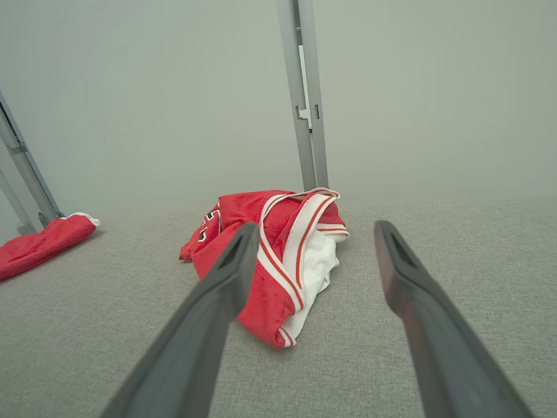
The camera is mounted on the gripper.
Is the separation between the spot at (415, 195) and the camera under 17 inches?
No

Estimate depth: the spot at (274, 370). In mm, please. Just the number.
231

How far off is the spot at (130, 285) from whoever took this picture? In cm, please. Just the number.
36.6

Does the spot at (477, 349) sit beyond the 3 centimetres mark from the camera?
Yes

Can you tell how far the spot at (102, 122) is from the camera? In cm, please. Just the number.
94.7

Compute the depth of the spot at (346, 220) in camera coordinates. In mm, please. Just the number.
421

